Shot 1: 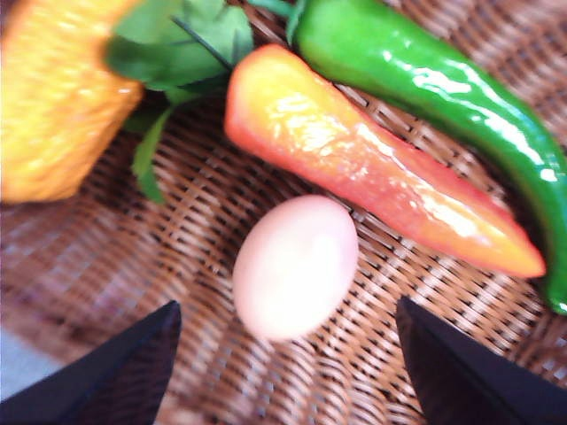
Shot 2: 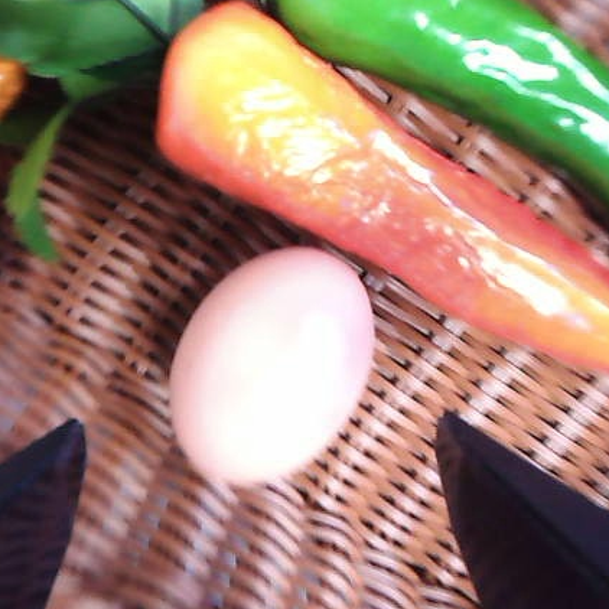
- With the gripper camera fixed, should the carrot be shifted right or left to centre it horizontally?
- left
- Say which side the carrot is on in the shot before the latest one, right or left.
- right
